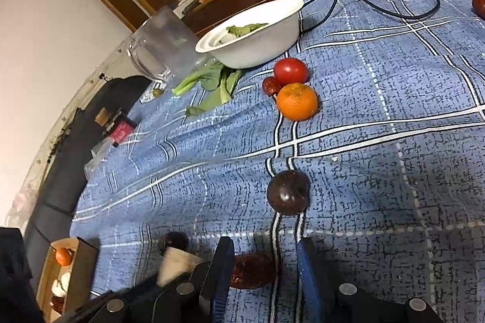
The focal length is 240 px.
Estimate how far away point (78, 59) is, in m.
0.99
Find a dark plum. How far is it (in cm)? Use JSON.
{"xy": [287, 192], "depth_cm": 13.5}
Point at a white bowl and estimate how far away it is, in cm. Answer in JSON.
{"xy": [254, 36], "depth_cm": 22.1}
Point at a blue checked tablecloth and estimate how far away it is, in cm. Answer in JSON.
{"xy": [402, 186], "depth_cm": 10.9}
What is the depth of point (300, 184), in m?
0.14
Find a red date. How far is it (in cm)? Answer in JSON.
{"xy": [253, 271], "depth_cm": 12.5}
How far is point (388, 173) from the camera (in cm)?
12.1
